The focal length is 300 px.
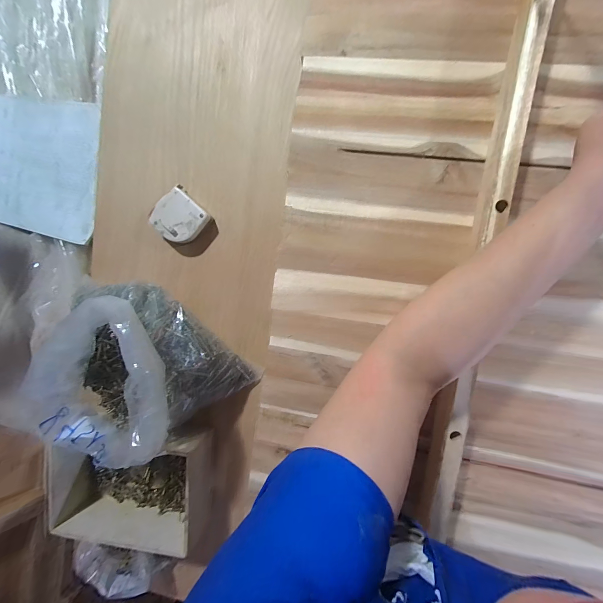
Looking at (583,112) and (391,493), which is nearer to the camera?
(391,493)

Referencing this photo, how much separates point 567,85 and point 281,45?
32.5 cm

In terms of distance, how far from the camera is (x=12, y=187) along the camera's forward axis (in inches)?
20.47

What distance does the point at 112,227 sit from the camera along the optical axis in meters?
0.422

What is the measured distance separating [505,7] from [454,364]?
1.243ft

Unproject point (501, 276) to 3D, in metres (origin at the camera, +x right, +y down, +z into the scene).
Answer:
(0.166, -0.021, 0.249)

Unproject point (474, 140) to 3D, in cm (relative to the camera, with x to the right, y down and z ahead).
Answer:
(19.2, -17.9, 33.4)

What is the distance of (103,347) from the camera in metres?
0.371

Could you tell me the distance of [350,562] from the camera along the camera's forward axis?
15.8cm

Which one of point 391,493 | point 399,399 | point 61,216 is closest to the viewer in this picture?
point 391,493

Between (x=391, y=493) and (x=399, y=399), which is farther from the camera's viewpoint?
(x=399, y=399)

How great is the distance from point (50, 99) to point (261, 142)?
1.262 feet

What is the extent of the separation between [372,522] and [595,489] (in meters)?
0.346

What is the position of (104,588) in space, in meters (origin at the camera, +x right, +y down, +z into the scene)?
(-0.261, 0.381, 0.399)

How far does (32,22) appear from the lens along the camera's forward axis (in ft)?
1.618

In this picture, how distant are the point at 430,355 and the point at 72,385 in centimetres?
40.8

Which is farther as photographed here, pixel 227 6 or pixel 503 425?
pixel 227 6

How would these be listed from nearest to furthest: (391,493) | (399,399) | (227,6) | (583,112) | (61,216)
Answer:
(391,493) → (399,399) → (583,112) → (227,6) → (61,216)

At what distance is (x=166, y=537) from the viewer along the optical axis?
38.9 centimetres

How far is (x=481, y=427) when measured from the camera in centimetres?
34.8

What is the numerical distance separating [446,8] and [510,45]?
0.079 meters

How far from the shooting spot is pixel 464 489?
35.5cm

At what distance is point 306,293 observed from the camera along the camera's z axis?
37.3cm
